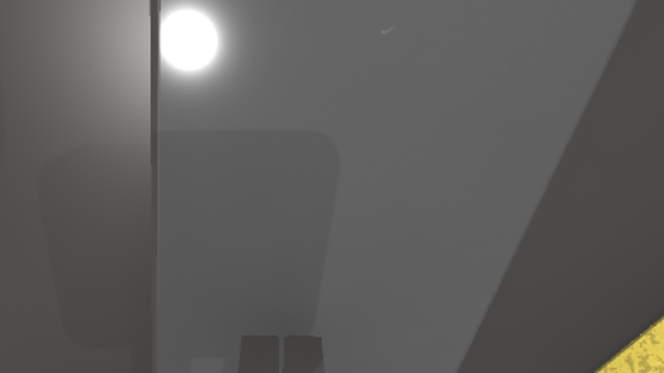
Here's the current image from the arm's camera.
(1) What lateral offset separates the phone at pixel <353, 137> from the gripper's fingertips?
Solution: Right 1.2 centimeters
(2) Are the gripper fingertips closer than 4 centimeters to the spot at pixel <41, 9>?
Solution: No
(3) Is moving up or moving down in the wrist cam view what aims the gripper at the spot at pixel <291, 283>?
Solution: Up
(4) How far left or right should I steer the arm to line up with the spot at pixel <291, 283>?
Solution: Right 0.2 centimeters
